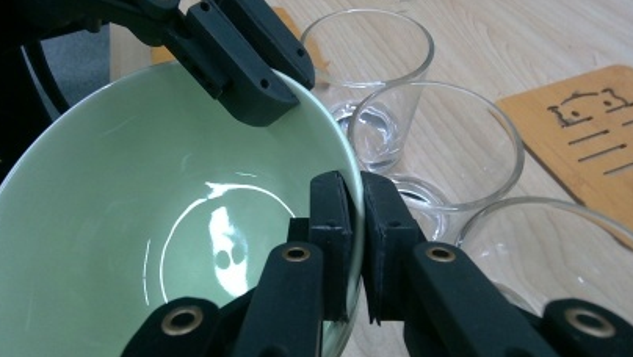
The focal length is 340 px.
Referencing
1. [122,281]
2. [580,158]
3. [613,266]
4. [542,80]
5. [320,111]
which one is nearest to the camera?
[320,111]

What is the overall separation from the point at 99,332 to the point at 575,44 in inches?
16.66

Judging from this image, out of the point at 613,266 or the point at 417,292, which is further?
the point at 613,266

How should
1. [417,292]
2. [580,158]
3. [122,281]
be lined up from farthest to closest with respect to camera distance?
1. [580,158]
2. [122,281]
3. [417,292]

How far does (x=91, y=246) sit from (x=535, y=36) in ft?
1.300

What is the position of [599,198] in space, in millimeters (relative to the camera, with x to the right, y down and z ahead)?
(183, 13, 216)

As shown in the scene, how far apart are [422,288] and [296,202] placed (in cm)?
11.4

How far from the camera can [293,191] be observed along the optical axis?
17.3 cm

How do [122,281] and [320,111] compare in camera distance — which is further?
[122,281]

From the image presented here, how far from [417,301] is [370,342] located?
0.123m

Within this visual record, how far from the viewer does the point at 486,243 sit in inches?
8.03

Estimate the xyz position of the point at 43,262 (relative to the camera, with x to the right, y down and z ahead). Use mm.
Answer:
(-109, 34, 136)

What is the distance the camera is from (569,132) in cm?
24.9

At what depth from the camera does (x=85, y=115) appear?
0.147 m

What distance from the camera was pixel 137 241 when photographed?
0.176 metres

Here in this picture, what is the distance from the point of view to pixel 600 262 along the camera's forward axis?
19.4cm

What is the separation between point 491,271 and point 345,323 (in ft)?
0.490

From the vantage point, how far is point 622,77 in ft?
0.926

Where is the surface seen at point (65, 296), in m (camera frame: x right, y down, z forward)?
(-0.104, 0.049, 0.141)

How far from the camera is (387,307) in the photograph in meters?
0.079

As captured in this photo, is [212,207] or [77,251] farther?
[212,207]

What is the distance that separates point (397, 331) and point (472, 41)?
280mm

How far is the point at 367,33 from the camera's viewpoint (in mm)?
297
